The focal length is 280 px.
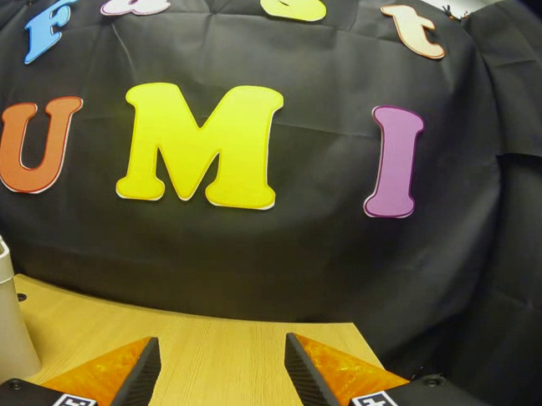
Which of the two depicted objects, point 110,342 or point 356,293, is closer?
point 110,342

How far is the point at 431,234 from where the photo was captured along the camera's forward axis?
62.1cm

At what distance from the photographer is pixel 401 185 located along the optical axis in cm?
59.2

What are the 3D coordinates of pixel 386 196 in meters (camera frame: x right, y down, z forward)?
(0.273, -0.020, 0.590)

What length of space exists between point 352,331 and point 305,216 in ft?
1.284

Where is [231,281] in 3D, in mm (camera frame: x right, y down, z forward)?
(-89, 210, 598)

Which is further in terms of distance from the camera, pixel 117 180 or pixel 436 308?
pixel 436 308

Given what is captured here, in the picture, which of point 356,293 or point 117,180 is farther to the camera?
point 356,293

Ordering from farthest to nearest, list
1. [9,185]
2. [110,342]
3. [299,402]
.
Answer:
[9,185] → [110,342] → [299,402]

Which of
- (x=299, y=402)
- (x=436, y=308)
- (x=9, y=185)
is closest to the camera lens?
(x=299, y=402)

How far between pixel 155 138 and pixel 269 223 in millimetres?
325

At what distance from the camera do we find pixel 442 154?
0.606 meters

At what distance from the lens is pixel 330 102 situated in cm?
57.5

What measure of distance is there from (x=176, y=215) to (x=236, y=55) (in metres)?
0.464

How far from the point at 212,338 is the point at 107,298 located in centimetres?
31.7

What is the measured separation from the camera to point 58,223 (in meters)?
0.515

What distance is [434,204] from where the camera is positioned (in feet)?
2.007

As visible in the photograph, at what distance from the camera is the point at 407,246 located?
0.619 metres

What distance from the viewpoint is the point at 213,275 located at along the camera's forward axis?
0.588 metres

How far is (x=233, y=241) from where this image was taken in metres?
0.571

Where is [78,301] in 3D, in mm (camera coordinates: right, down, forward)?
(-497, 291, 525)

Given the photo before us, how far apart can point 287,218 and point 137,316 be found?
1.477 ft

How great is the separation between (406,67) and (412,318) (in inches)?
32.52
